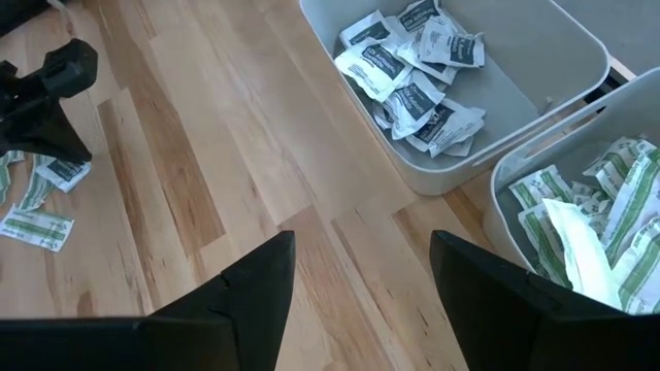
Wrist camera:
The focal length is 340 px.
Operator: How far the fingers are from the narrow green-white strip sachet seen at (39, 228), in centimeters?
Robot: 40.5
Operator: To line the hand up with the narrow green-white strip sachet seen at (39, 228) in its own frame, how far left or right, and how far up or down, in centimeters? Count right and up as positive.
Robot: (-32.5, -11.0)
